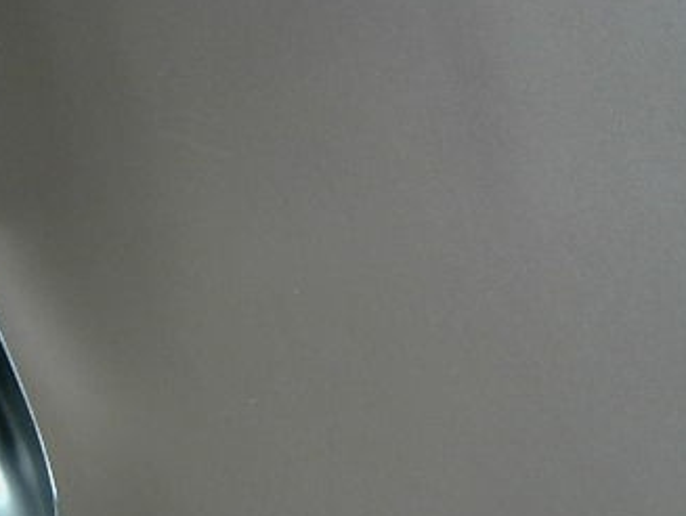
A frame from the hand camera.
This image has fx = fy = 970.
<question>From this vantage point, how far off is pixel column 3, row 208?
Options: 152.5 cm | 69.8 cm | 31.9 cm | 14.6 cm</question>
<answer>31.9 cm</answer>
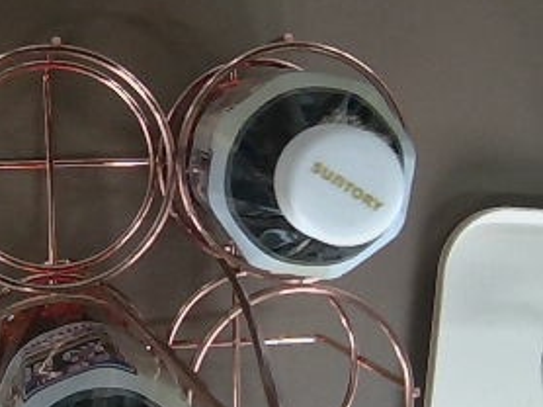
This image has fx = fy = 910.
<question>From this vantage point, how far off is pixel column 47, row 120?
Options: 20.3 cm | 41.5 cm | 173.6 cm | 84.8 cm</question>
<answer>41.5 cm</answer>
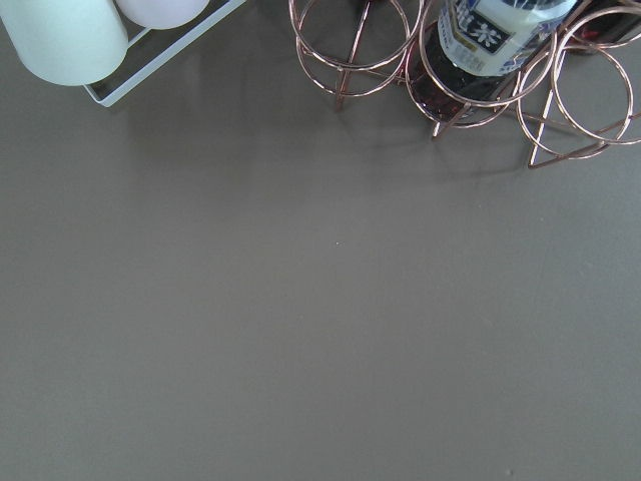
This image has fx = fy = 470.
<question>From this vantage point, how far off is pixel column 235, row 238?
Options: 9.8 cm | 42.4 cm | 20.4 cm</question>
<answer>42.4 cm</answer>
